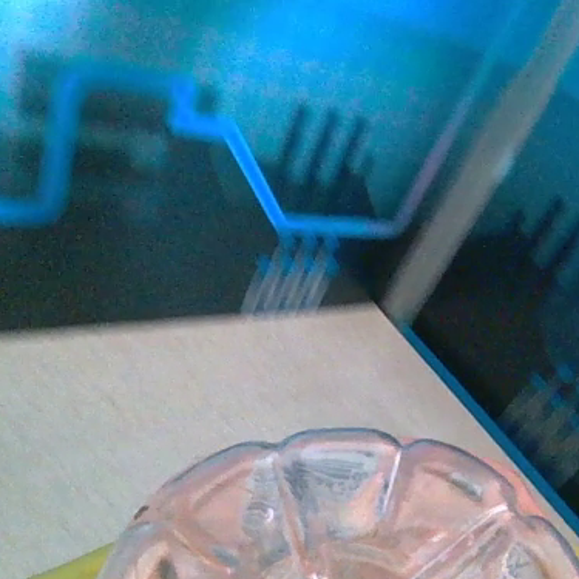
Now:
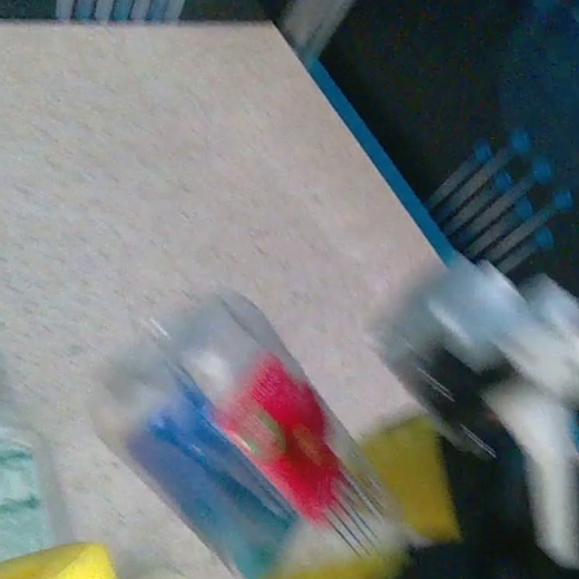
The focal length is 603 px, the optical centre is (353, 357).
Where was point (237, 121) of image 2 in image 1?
[355, 371]
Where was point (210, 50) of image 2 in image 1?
[335, 327]
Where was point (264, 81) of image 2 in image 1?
[372, 344]
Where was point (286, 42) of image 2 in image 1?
[387, 318]
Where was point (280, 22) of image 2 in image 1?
[383, 306]
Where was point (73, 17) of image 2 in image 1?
[251, 314]
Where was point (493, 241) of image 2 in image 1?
[558, 449]
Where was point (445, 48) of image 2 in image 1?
[501, 314]
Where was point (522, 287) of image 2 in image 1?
out of view
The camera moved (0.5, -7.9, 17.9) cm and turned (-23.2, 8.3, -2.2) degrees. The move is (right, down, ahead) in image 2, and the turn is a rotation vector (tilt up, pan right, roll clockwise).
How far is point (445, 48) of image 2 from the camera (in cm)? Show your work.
Same point in image 1: (501, 314)
Lens distortion: small
Corrected for the turn = (501, 314) rotated by (23.2, -8.3, 2.2) degrees = (428, 56)
Parallax in x = 428 - 445 = -17 px
Pixels from centre = 428 - 353 = 75 px
Depth = (focal length * move right - pixels from centre * move ahead) / parallax = (603 * 0.5 - 75 * 17.9) / (-17) = (301.5 - 1342.5) / (-17) = -1041 / (-17) = 61.2 cm
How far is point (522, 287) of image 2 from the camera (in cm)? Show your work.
Same point in image 1: out of view, so can't triangulate
Depth by eye ≈ 65.8 cm
